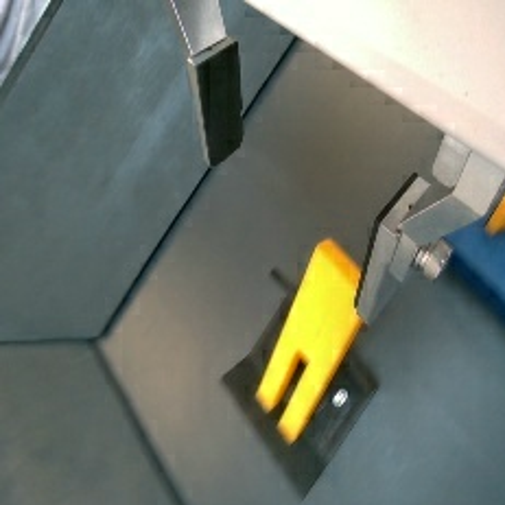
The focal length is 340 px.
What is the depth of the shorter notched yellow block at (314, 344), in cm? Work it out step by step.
Actual span ≈ 15.8 cm
Edges: (279, 431), (349, 259)
Apparent span = sqrt((349 - 279)^2 + (431 - 259)^2) = 186 px
Depth = focal length * actual span / apparent span = 340 * 15.8 / 186 = 28.9 cm
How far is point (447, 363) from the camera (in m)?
0.325
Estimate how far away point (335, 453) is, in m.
0.344
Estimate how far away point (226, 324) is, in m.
0.404
